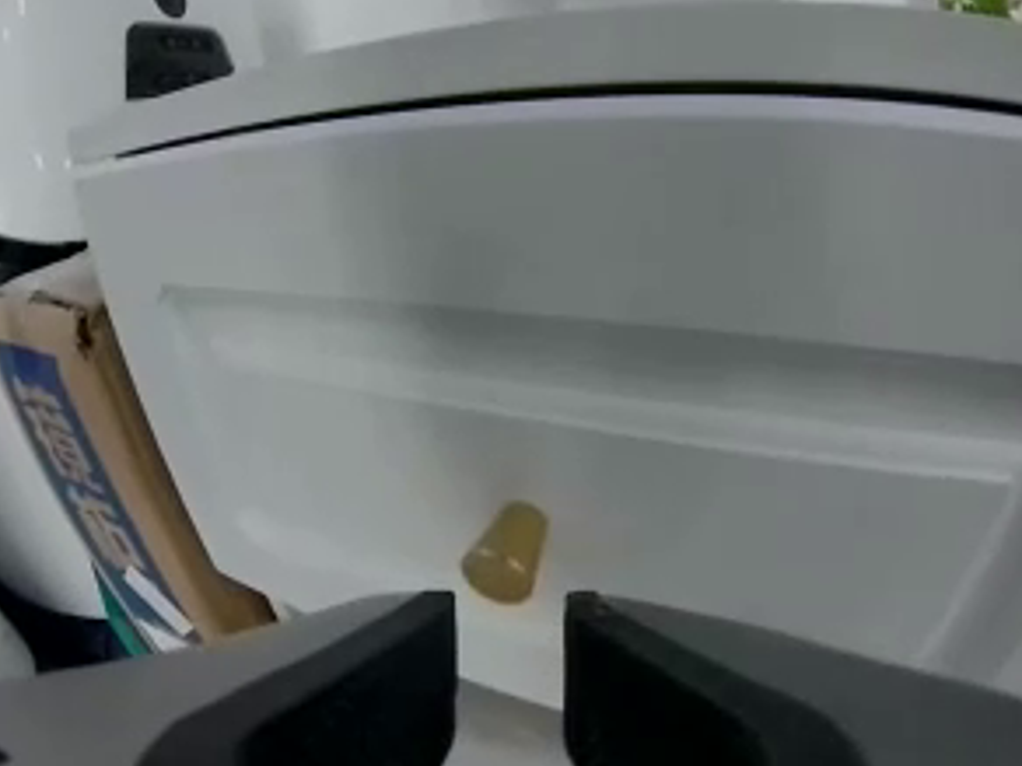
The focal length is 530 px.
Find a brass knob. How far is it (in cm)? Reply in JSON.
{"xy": [502, 550], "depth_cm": 12.6}
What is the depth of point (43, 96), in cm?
36.7
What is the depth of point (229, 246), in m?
0.15
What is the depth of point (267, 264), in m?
0.14
